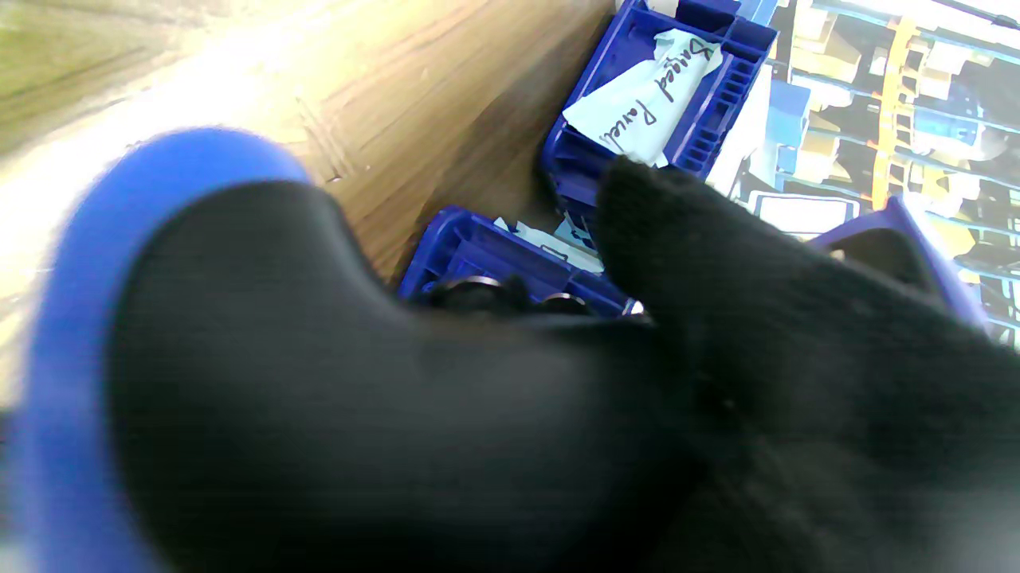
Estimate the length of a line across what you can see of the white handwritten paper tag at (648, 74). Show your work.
True size: about 12.1 cm
Endpoints: (609, 149), (673, 29)
Apparent size = sqrt((673 - 609)^2 + (149 - 29)^2) = 136 px
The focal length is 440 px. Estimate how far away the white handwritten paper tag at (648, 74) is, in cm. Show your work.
Distance from the camera = focal length * true size / apparent size = 440 * 12.1 / 136 = 39.1 cm
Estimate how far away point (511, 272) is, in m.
0.260
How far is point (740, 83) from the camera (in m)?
0.358
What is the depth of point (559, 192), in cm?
39.8
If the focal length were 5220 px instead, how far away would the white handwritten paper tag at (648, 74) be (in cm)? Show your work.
Distance from the camera = focal length * true size / apparent size = 5220 * 12.1 / 136 = 464.4 cm
